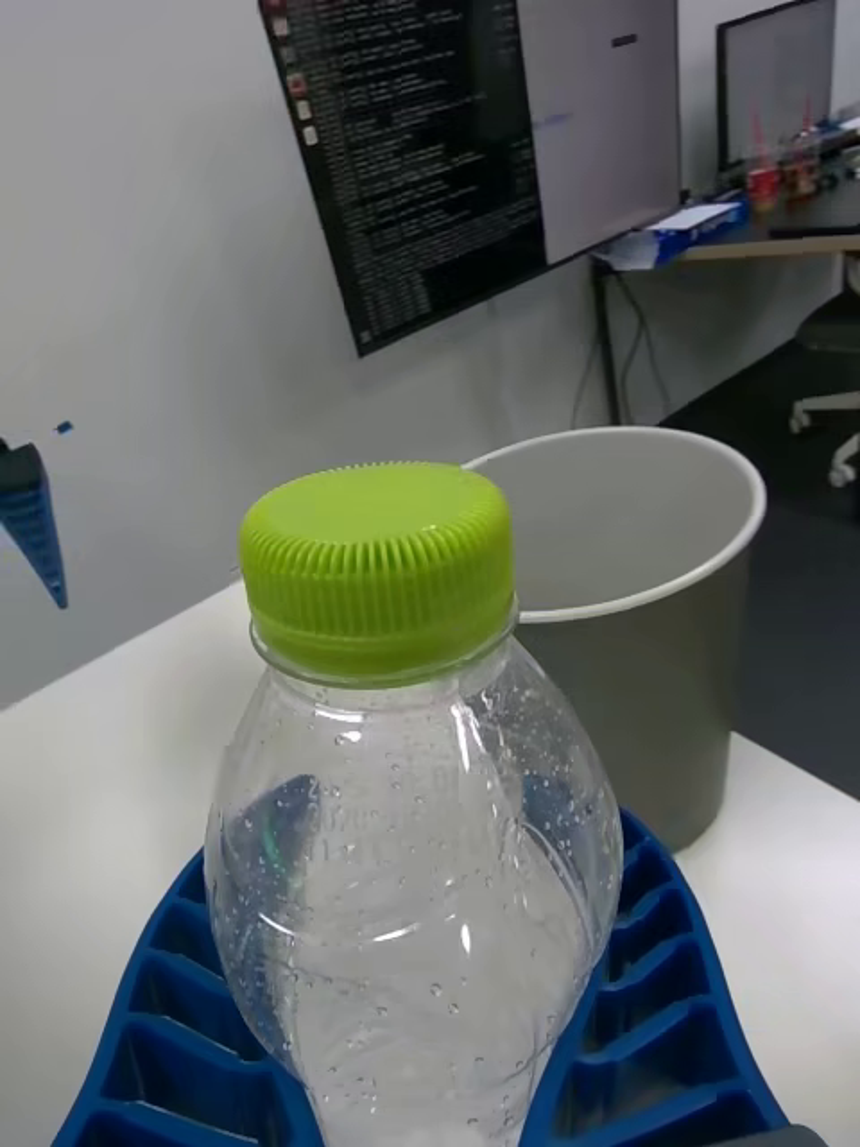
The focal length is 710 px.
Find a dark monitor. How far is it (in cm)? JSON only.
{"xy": [429, 162], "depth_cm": 145.0}
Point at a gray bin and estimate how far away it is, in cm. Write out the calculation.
Position in the image: (631, 576)
Edges: (601, 428), (715, 815)
Span in pixels = sqrt((715 - 601)**2 + (815 - 428)**2) = 403 px
True span ~ 26.6 cm
Depth = focal length * true span / span in pixels = 710 * 26.6 / 403 = 46.9 cm
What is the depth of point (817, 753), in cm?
132.0
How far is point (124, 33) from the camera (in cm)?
133.2
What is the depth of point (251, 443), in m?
1.755
